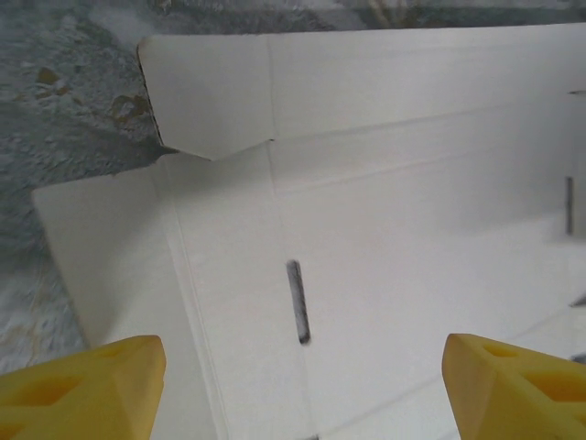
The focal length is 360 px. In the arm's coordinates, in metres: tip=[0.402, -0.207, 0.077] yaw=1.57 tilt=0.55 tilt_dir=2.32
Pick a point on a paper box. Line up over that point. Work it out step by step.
Paper box: at (399, 206)
Going straight down, the gripper lands at: (241, 294)
Error right in the picture ≈ 0.080 m
Error up in the picture ≈ 0.035 m
Picture right, in the arm's axes = (cos(yaw), sin(yaw)) = (cos(1.57), sin(1.57)) = (0.001, 1.000)
Picture up, in the arm's axes = (-sin(yaw), cos(yaw)) = (-1.000, 0.001)
Move = error right × picture right + error up × picture up = 0.080 × (0.001, 1.000) + 0.035 × (-1.000, 0.001) = (-0.035, 0.080) m
Goal = tip + move = (0.402, -0.207) + (-0.035, 0.080) = (0.367, -0.127) m
Length of the move = √((-0.035)² + 0.080²) = 0.087 m
Already lined up (within 0.02 m)? 0.087 ≥ 0.02, so no
